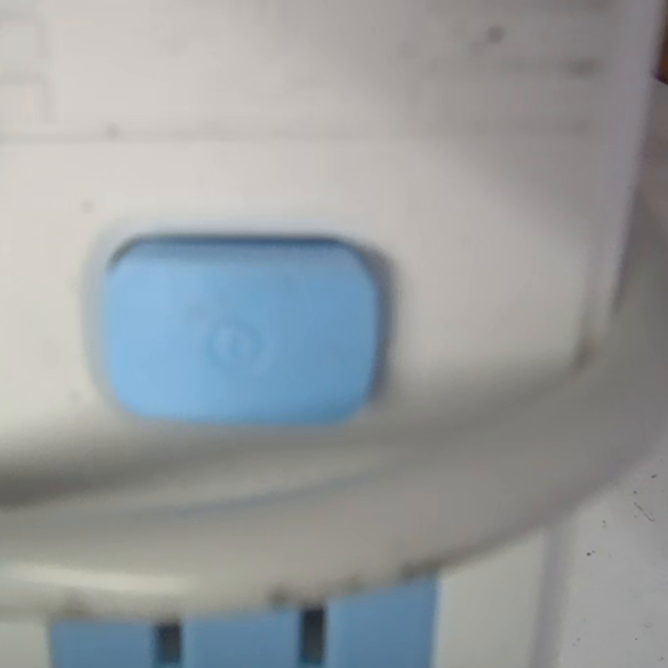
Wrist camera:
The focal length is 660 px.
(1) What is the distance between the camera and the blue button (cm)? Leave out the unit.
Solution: 5.2
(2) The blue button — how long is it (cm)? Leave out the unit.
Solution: 2.3
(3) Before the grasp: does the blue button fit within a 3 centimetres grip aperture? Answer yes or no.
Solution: Yes.
